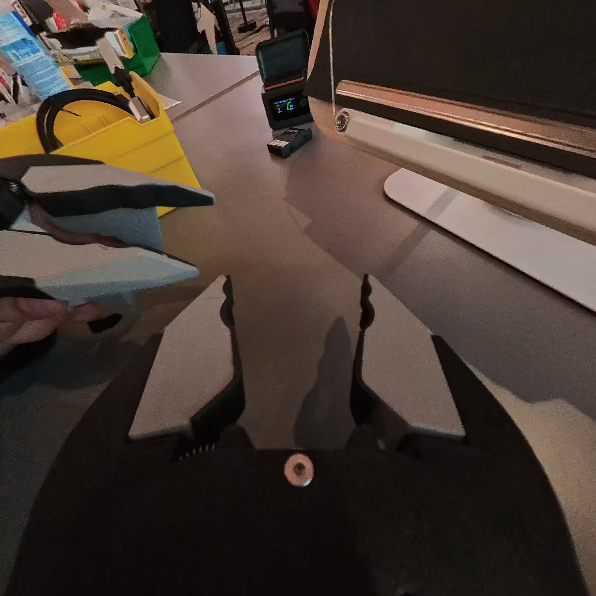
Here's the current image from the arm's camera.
Where along the depth axis is pixel 417,547, counting from the camera, in centimeters?
~4.0 cm.
Where along the depth axis is pixel 33,489, counting from the camera, in centimeters?
~16.8 cm.
Where along the depth axis is pixel 533,476, counting from the camera, in centimeters?
~5.3 cm.
